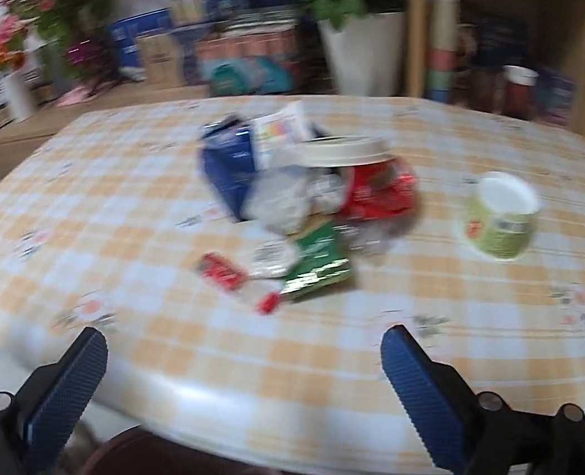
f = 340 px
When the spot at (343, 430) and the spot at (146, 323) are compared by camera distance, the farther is the spot at (146, 323).
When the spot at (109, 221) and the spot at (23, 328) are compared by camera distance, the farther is the spot at (109, 221).
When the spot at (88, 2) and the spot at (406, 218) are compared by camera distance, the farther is the spot at (88, 2).
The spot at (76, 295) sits 289 mm from the camera.
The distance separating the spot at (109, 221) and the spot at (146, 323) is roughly 173 mm.
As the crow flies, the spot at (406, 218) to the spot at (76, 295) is 346 mm.
